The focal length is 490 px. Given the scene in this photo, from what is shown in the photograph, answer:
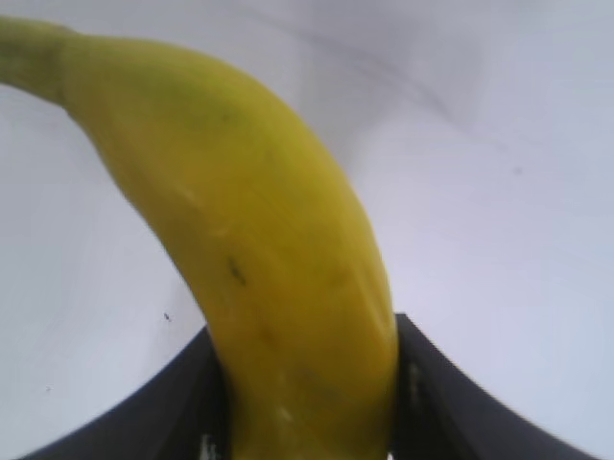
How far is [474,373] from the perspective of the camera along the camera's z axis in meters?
0.270

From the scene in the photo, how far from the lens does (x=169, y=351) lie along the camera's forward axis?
0.868ft

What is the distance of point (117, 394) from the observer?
26.7 cm
